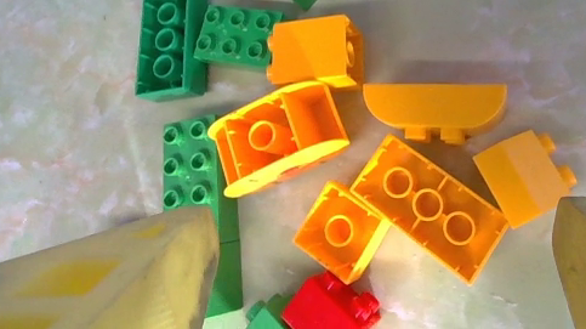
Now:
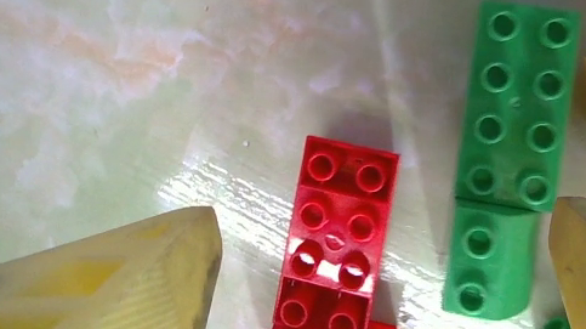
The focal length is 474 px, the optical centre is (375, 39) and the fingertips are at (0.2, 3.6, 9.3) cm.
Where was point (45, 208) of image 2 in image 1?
out of view
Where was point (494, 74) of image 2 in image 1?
[168, 165]
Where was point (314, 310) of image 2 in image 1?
out of view
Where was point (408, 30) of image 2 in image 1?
[151, 157]
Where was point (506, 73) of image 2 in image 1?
[175, 162]
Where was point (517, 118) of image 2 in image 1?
[188, 187]
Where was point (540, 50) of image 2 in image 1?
[192, 142]
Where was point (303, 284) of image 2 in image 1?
out of view
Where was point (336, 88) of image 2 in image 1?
[114, 207]
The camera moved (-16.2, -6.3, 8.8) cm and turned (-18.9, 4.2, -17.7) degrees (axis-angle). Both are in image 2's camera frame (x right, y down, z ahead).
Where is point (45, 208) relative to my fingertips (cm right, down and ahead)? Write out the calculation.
In image 1: out of view, so can't triangulate
Depth by eye ≈ 18.8 cm
Right of the camera ≈ -13.3 cm
Down from the camera ≈ 6.8 cm
Offset = (right, down, depth) - fingertips = (-13.3, 6.8, 18.8) - (0.2, 3.6, 9.3) = (-13.5, 3.2, 9.5) cm
Between the fingers? no
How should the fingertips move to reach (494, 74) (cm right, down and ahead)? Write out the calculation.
In image 1: (168, 165)
Lens distortion: small
Without the rotation = (168, 165) rotated by (18.9, -4.2, 17.7) degrees = (123, -66)
Parallax in x = 123 - 494 = -371 px
Pixels from centre = 123 - 375 = -252 px
Depth = (focal length · move right - pixels from centre · move ahead) / parallax = (474 · (-16.2) - (-252) · 8.8) / (-371) = (-7678.8 - (-2217.6)) / (-371) = -5461.2 / (-371) = 14.7 cm
Right of the camera = (x - centre x) · depth / focal length = (494 - 375) · 14.7 / 474 = 3.7 cm
Down from the camera = (y - centre y) · depth / focal length = (74 - 39) · 14.7 / 474 = 1.1 cm
Offset = (right, down, depth) - fingertips = (3.7, 1.1, 14.7) - (0.2, 3.6, 9.3) = (3.5, -2.5, 5.4) cm
Between the fingers? no
